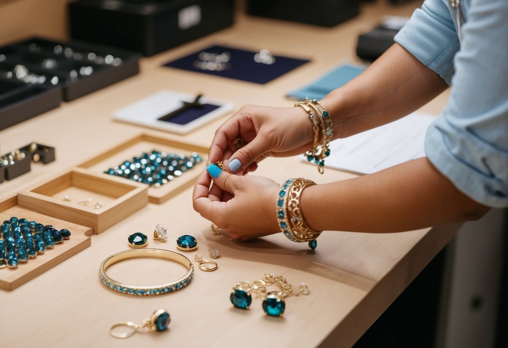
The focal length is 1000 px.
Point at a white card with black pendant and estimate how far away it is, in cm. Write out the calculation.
Position in the image: (173, 111)
Opposite edges: (114, 114), (231, 109)
Apparent size = sqrt((231 - 114)^2 + (114 - 109)^2) = 117 px
Physical size: about 15.1 cm
Depth = focal length * physical size / apparent size = 1000 * 15.1 / 117 = 129.1 cm
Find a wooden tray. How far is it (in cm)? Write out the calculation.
Position in the image: (83, 190)
Opposite edges: (19, 196), (148, 200)
Apparent size = sqrt((148 - 19)^2 + (200 - 196)^2) = 129 px
Physical size: about 13.5 cm
Depth = focal length * physical size / apparent size = 1000 * 13.5 / 129 = 104.7 cm
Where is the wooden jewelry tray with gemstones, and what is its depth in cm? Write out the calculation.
Position in the image: (148, 148)
Opposite edges: (80, 165), (205, 167)
Apparent size = sqrt((205 - 80)^2 + (167 - 165)^2) = 125 px
Physical size: about 14.5 cm
Depth = focal length * physical size / apparent size = 1000 * 14.5 / 125 = 116.0 cm
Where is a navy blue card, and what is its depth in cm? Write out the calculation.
Position in the image: (237, 65)
Opposite edges: (165, 64), (308, 61)
Apparent size = sqrt((308 - 165)^2 + (64 - 61)^2) = 143 px
Physical size: about 21.1 cm
Depth = focal length * physical size / apparent size = 1000 * 21.1 / 143 = 147.6 cm
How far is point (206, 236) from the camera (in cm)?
100.7
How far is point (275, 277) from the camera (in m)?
0.937
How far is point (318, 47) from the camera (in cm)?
158.9
